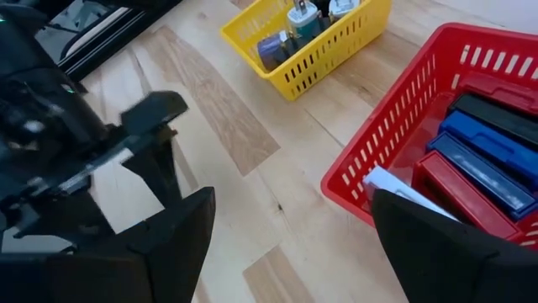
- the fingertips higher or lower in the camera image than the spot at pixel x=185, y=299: higher
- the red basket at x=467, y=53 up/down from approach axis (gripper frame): 54 mm up
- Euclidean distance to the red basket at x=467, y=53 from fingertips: 179 mm
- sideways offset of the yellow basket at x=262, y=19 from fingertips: 18 mm to the left
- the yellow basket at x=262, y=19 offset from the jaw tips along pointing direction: 250 mm
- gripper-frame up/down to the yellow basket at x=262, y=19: 89 mm up
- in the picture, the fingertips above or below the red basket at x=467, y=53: below
